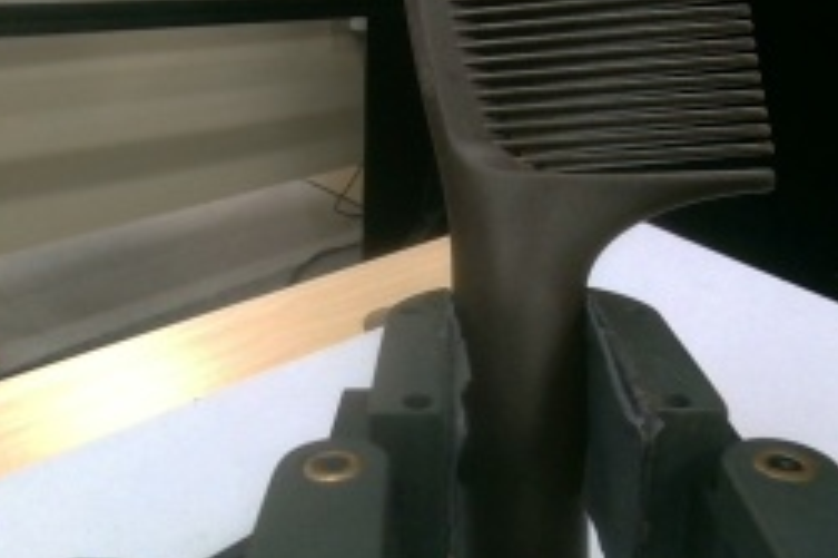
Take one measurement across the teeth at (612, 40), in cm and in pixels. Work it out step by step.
Real size ≈ 3.9 cm
Endpoints: (462, 40), (752, 40)
Size in the image = 752 - 462 = 290 px
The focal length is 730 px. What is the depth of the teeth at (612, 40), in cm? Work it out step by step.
Depth = focal length · real size / size in the image = 730 · 3.9 / 290 = 9.8 cm
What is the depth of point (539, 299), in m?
0.085
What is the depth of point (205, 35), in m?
1.389
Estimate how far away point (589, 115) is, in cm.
9.1
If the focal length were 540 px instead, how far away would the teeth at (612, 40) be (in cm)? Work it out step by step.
Depth = focal length · real size / size in the image = 540 · 3.9 / 290 = 7.3 cm
